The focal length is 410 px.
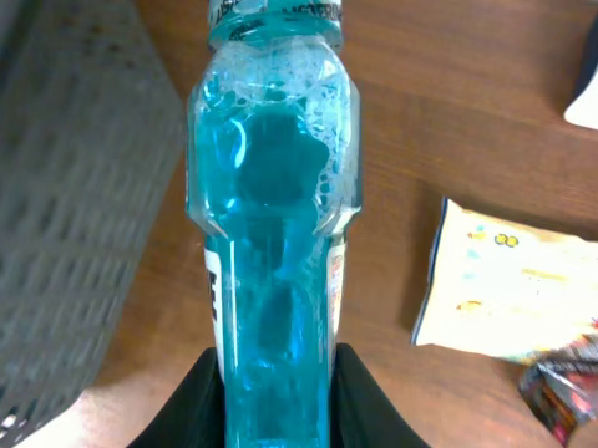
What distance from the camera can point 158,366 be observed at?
0.405 m

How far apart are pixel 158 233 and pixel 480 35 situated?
0.397 metres

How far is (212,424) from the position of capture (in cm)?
7.1

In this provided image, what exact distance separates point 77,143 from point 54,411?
0.843 feet

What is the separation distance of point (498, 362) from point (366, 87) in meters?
0.299

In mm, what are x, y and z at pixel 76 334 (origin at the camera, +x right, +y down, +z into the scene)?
(-188, 93, 332)

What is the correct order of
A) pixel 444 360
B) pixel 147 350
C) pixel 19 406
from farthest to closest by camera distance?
pixel 147 350
pixel 444 360
pixel 19 406

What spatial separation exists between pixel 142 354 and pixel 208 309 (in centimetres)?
8.3

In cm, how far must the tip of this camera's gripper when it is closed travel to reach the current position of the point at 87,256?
26.0

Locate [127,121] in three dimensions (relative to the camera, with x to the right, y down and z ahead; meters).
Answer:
(-0.130, -0.078, 0.300)

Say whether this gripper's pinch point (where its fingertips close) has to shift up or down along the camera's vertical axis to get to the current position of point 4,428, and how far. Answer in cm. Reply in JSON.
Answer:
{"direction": "down", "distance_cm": 11.2}

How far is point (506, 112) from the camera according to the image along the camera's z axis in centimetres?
41.3

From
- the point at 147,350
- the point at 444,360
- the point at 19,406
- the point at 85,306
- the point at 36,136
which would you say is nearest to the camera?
the point at 36,136

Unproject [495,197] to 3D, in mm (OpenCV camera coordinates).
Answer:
(191, -26, 400)

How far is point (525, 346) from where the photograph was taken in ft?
1.165

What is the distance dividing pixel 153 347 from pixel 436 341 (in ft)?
0.907

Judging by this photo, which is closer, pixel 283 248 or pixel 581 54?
pixel 283 248

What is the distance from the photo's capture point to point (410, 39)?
1.427 feet

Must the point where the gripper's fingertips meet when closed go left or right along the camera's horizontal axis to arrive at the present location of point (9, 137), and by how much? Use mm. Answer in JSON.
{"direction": "left", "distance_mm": 131}

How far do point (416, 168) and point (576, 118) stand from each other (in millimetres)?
154

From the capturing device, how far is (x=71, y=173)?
9.68 inches

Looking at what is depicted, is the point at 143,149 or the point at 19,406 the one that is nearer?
the point at 19,406

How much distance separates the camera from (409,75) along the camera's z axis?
1.406 feet

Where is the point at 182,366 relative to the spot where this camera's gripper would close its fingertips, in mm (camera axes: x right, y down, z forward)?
(-113, 110, 308)

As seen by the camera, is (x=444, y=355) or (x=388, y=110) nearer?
(x=444, y=355)

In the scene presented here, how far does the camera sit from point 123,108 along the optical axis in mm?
289

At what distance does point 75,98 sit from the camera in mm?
227
